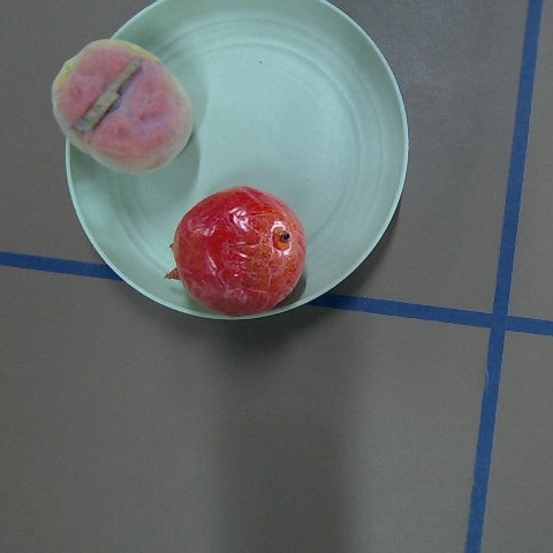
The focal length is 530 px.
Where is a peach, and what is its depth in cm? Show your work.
Position in the image: (122, 110)
Endpoints: (91, 155), (156, 57)
Size in the image = √((156 - 91)² + (155 - 57)²) = 118 px
True size ≈ 7.2 cm
Distance = focal length × true size / size in the image = 530 × 7.2 / 118 = 32.3 cm
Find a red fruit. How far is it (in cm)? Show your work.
Position in the image: (237, 247)
Endpoints: (181, 221), (298, 279)
Size in the image = √((298 - 181)² + (279 - 221)²) = 131 px
True size ≈ 7.6 cm
Distance = focal length × true size / size in the image = 530 × 7.6 / 131 = 30.7 cm
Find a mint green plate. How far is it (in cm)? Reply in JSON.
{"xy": [294, 91], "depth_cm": 38.1}
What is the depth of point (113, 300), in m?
0.38
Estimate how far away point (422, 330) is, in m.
0.37
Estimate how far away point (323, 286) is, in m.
0.35
